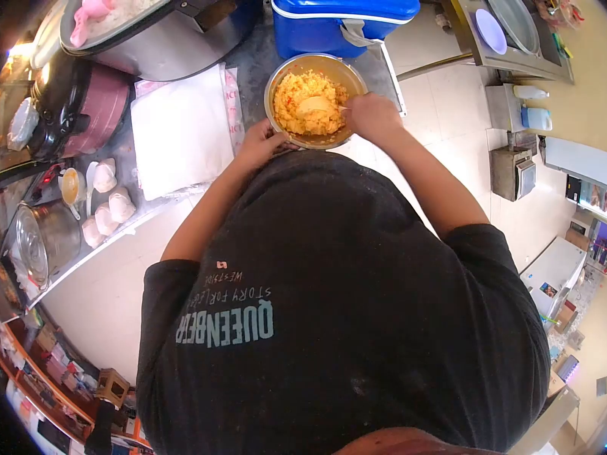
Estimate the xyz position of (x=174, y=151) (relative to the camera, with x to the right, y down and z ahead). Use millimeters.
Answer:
(-307, -175, 469)

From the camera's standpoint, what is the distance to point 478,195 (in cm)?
164.4

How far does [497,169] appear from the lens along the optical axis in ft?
4.961

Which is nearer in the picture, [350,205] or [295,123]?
[350,205]

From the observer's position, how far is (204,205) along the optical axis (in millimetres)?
370

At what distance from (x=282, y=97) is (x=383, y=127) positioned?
23.7cm

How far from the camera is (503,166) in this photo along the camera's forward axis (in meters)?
1.426

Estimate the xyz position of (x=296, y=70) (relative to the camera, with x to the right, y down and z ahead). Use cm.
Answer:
(-2.3, -34.4, 43.0)

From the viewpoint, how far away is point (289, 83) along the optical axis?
17.27 inches

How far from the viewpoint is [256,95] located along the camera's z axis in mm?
469

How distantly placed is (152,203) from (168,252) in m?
0.232

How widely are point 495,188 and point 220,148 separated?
232.5cm

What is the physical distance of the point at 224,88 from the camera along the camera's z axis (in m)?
0.453

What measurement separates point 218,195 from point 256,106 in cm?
24.8

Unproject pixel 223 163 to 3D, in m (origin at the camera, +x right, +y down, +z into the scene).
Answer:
(-0.182, -0.143, 0.490)

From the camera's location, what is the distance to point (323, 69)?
45.7 cm

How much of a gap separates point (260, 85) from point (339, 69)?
0.186m

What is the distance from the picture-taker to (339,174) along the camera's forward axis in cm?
28.0

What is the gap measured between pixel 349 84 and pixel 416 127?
4.019ft
